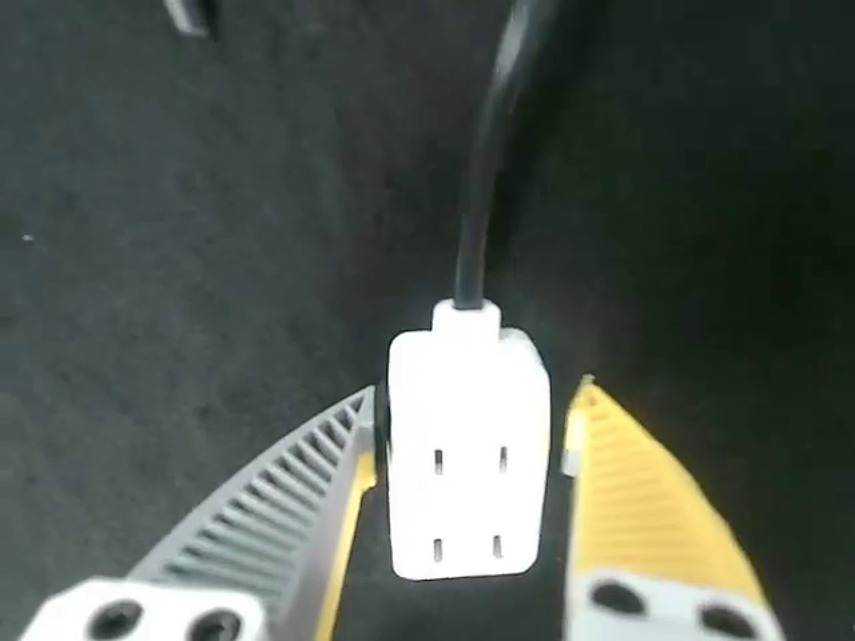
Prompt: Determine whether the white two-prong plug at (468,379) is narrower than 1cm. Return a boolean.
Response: False

